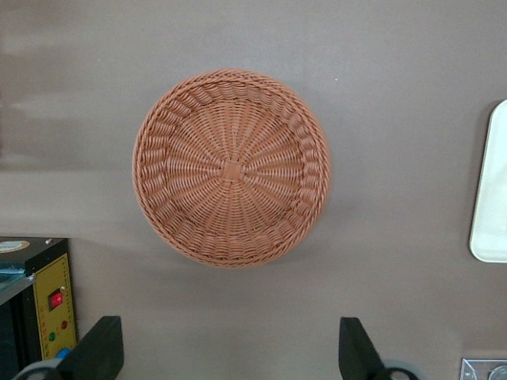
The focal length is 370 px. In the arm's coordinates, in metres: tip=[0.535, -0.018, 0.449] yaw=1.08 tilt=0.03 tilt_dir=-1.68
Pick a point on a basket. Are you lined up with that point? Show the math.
Basket: at (230, 168)
Spot straight below the gripper: (260, 188)
Error right in the picture: about -0.047 m
Error up in the picture: about 0.033 m
Picture right, in the arm's axes = (cos(yaw), sin(yaw)) = (cos(1.08), sin(1.08)) = (0.471, 0.882)
Picture up, in the arm's axes = (-sin(yaw), cos(yaw)) = (-0.882, 0.471)
Move = error right * picture right + error up * picture up = -0.047 * (0.471, 0.882) + 0.033 * (-0.882, 0.471) = (-0.051, -0.026) m
Goal = tip + move = (0.535, -0.018) + (-0.051, -0.026) = (0.484, -0.044) m
Length of the move = sqrt((-0.051)^2 + (-0.026)^2) = 0.057 m
Lined up (within 0.02 m)? 0.057 >= 0.02, so no
